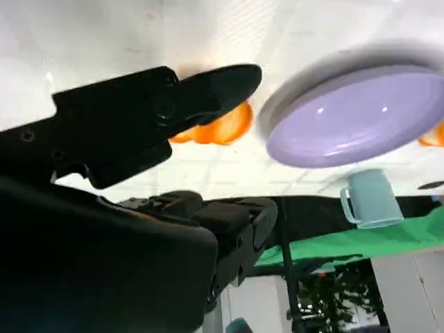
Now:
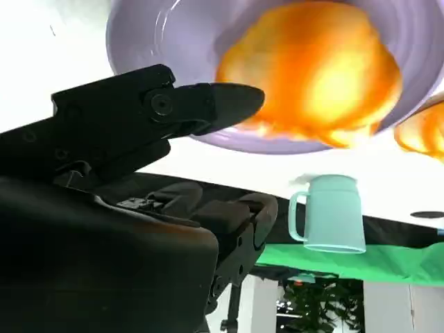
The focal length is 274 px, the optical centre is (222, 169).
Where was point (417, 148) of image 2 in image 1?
[433, 143]
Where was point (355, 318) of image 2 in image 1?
[369, 301]
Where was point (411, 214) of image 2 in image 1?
[418, 188]
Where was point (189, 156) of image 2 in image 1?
[260, 178]
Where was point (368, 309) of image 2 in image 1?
[382, 286]
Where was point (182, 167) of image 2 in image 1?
[248, 188]
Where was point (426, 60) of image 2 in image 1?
[440, 102]
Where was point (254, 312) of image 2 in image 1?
[281, 315]
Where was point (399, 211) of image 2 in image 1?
[409, 188]
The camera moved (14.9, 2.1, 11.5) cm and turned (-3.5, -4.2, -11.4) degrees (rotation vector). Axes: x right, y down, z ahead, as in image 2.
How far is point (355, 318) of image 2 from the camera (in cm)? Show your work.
Same point in image 1: (369, 301)
Lens distortion: small
Without the rotation = (369, 301) rotated by (3.5, 4.2, 11.4) degrees = (363, 314)
Parallax in x = 363 - 355 = 8 px, too small to triangulate
Depth by eye ≈ 328.8 cm
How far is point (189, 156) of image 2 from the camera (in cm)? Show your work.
Same point in image 1: (260, 178)
Lens distortion: small
Without the rotation = (260, 178) rotated by (3.5, 4.2, 11.4) degrees = (280, 171)
Parallax in x = 280 - 189 = 91 px
Pixels from centre = 280 - 222 = 58 px
Depth = (focal length × move right - pixels from centre × move ahead) / parallax = (274 × 14.9 - 58 × 11.5) / 91 = (4082.6 - 667) / 91 = 3415.6 / 91 = 37.5 cm
